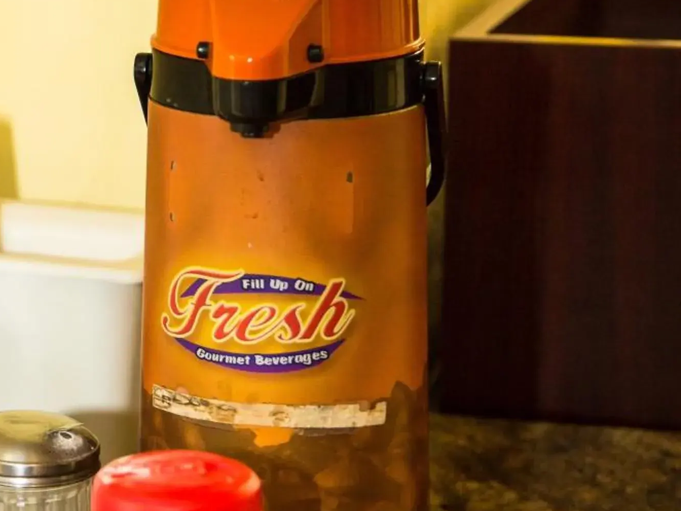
The picture puts the red cap on creamer near <177, 493> at a depth of 1.072 meters.
